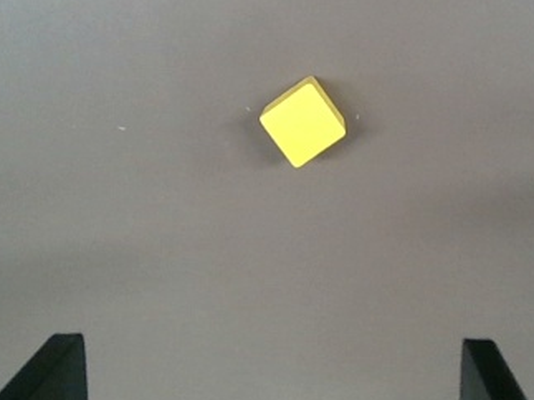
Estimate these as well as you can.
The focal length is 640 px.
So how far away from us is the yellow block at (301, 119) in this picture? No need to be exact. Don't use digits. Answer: four hundred eighty-five millimetres
